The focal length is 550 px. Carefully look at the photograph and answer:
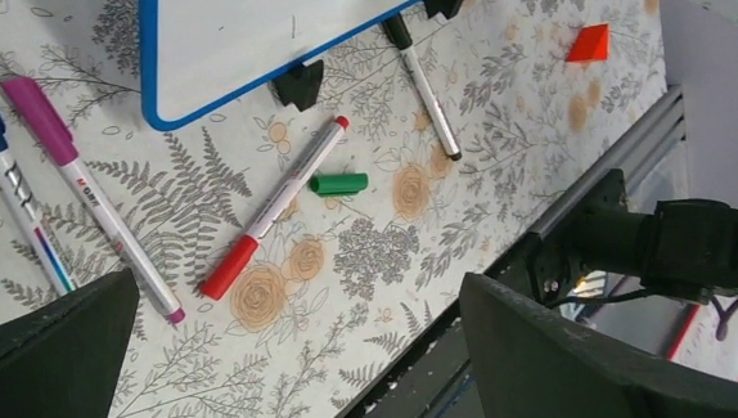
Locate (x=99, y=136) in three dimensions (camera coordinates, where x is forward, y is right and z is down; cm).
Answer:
(25.3, -13.0, -3.5)

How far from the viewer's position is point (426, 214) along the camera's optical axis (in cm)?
43.2

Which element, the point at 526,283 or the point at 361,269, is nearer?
the point at 361,269

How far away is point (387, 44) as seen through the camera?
0.39m

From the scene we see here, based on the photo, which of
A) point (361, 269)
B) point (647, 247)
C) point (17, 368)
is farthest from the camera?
point (647, 247)

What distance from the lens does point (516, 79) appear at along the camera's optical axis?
1.656 feet

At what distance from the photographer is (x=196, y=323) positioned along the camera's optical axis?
0.979 feet

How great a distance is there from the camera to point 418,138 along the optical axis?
0.42 metres

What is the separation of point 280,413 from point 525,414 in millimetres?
268

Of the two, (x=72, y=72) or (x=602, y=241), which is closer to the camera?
(x=72, y=72)

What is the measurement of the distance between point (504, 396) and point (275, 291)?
23.2cm

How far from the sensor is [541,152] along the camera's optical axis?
0.55 meters

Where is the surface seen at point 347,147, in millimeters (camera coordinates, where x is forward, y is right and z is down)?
(369, -15, -41)

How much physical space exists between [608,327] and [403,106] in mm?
431

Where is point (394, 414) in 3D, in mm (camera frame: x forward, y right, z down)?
(424, 18, 157)

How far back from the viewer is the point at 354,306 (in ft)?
1.27

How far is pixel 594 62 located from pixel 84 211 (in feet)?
1.75

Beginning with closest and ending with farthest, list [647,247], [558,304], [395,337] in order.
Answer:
[395,337] < [647,247] < [558,304]

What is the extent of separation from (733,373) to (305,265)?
3.284 feet

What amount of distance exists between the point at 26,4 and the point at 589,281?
57.4 centimetres

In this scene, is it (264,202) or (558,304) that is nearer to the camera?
(264,202)

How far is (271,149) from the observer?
0.33 m

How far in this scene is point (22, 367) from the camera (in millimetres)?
83
